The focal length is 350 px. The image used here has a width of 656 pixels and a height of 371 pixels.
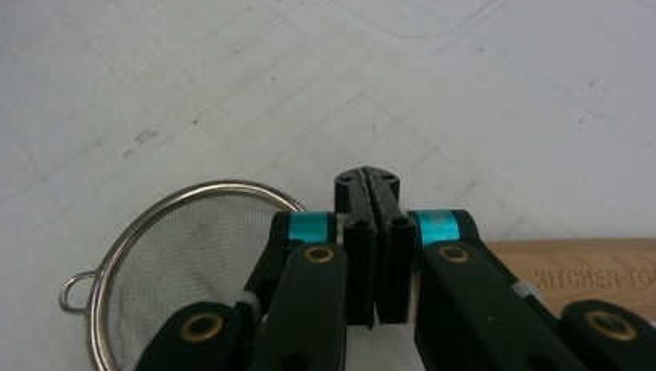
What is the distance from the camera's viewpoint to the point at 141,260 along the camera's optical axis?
122 millimetres

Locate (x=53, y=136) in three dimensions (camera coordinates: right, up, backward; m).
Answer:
(-0.116, 0.021, -0.146)

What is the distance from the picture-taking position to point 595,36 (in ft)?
0.51

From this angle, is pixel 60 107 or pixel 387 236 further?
pixel 60 107

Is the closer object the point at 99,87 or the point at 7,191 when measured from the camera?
the point at 7,191

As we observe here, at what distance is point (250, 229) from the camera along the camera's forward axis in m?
0.12

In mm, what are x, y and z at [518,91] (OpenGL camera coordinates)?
(79, 39, -145)

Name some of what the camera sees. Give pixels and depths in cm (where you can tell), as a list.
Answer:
- mesh bowl (179, 258)
- wooden handle (598, 271): 8.8 cm

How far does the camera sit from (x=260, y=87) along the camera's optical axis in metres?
0.15

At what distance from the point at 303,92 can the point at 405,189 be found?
0.06m

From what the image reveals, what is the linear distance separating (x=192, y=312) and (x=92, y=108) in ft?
0.45

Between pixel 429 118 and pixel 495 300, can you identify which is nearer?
pixel 495 300

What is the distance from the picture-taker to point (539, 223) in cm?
12.0

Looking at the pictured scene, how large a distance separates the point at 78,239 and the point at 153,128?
0.05 meters

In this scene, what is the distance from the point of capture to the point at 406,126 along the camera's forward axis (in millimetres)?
140

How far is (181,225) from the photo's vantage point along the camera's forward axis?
12.6cm

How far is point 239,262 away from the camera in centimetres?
12.0
